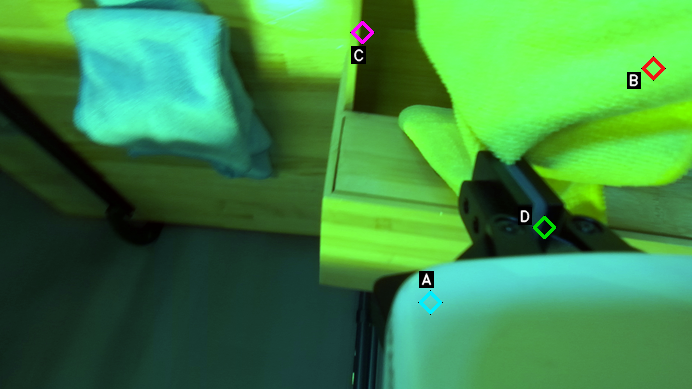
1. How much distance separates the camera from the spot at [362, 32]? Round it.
33 cm
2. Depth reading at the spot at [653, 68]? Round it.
11 cm
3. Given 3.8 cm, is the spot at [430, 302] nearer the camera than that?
no
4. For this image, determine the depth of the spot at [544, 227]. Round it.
12 cm
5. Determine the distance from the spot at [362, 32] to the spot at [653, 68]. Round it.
25 cm
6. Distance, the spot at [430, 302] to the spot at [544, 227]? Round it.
7 cm
